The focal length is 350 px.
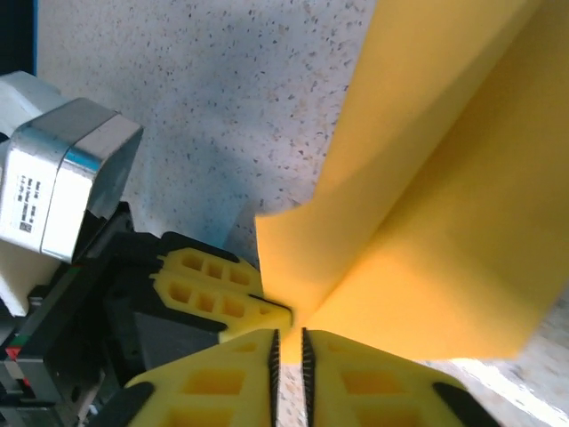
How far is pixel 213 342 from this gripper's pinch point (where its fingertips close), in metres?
0.054

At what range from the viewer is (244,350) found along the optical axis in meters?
0.077

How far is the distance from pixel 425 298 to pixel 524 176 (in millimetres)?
52

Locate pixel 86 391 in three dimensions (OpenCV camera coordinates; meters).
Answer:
(-0.077, 0.067, 0.132)

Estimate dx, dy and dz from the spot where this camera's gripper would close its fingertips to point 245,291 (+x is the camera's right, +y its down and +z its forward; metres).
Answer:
(-0.020, -0.001, 0.065)

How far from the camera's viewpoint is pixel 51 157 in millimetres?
92

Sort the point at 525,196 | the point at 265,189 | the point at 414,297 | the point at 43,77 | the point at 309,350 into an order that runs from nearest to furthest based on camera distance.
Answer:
the point at 309,350 < the point at 525,196 < the point at 414,297 < the point at 265,189 < the point at 43,77

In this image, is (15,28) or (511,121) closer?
(511,121)

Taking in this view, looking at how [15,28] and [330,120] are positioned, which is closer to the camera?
[330,120]

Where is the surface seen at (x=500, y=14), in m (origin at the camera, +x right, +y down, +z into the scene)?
(0.064, -0.060, 0.102)

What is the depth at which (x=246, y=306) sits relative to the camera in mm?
150

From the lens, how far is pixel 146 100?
10.14 inches

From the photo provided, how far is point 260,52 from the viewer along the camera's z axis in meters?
0.174

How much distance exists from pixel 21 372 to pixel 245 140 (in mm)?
134

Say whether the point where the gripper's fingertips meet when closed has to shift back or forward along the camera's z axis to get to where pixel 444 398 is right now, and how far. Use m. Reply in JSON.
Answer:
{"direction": "back", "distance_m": 0.036}

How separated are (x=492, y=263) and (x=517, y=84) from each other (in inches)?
2.17

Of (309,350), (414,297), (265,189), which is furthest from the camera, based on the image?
(265,189)

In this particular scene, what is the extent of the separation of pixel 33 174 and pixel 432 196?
12.4 cm

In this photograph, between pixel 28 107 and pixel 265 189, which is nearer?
pixel 28 107

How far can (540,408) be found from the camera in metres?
0.105

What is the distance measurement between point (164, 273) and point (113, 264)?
0.072 ft

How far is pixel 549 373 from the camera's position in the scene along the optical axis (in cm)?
10.3

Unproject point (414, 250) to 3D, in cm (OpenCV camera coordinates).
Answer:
(4.7, 1.2, 12.8)

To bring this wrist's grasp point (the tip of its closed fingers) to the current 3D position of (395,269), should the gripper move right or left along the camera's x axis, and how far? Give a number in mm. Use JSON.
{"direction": "right", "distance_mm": 41}

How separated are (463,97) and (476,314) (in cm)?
7.1

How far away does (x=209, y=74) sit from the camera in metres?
0.204

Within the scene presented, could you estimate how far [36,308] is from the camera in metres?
0.128
